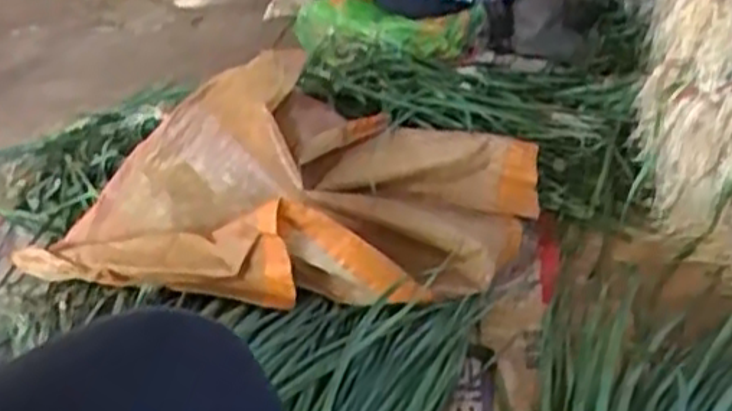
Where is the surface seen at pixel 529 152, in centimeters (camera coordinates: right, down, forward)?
(23.5, -7.7, 131.4)

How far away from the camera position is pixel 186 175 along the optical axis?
1.319m

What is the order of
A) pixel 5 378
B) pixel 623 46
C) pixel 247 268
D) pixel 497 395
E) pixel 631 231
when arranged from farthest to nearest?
1. pixel 623 46
2. pixel 631 231
3. pixel 247 268
4. pixel 497 395
5. pixel 5 378

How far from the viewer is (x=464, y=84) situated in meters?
1.489

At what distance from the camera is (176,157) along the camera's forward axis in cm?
129.3

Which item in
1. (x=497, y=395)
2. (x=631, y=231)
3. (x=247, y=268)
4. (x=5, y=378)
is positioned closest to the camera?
(x=5, y=378)

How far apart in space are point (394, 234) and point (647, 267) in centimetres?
33.1

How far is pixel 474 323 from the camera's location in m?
1.110

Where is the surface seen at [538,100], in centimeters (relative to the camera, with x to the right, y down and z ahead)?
(28.8, -17.6, 153.0)

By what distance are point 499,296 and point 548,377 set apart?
0.205 meters

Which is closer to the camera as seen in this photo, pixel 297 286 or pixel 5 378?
pixel 5 378

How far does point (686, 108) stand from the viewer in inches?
43.95

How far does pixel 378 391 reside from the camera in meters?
1.038

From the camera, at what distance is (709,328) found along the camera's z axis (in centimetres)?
103.9

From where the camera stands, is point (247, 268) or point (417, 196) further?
point (417, 196)

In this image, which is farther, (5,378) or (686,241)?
(686,241)

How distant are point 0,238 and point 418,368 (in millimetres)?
814

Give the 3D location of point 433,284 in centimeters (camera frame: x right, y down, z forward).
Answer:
(8.3, 9.8, 113.6)

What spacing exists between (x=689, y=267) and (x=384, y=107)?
48.9cm

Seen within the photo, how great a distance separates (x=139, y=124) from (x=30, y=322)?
0.487 metres

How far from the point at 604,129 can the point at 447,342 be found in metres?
0.591

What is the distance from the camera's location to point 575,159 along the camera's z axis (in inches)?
55.11

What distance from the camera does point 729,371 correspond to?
93.4 centimetres
